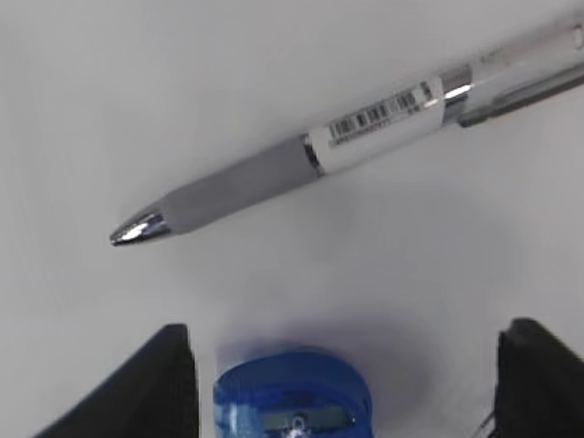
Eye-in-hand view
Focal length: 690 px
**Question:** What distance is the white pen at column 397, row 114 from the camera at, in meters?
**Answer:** 0.157 meters

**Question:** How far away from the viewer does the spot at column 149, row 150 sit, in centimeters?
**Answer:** 17.5 centimeters

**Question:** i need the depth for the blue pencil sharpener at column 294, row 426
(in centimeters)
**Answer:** 17.1 centimeters

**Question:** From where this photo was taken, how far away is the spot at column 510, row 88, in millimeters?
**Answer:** 154 millimeters

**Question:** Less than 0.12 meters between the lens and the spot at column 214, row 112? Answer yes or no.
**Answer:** No

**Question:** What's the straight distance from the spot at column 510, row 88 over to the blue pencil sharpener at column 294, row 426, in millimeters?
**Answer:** 96 millimeters

